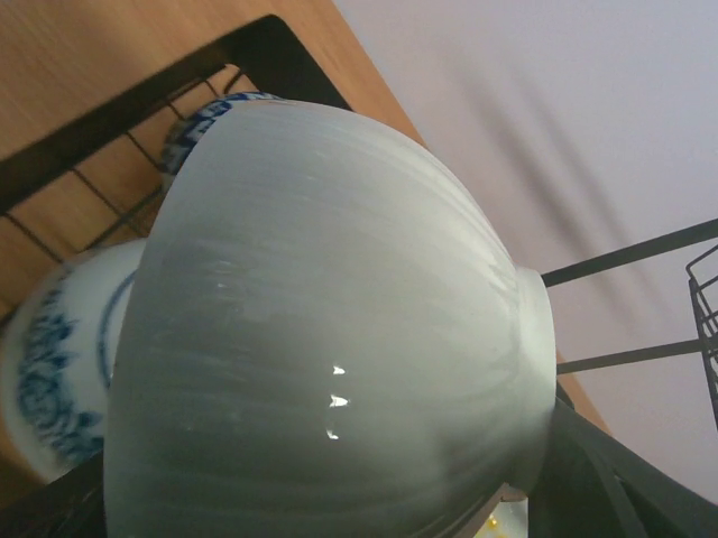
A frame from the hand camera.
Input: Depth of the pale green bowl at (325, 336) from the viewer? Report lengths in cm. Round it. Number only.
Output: 6
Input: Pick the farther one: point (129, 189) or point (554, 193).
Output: point (554, 193)
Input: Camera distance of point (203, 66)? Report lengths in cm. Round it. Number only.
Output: 24
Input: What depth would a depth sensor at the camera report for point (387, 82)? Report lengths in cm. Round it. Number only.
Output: 48
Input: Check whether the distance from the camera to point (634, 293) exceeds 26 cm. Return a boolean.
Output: true
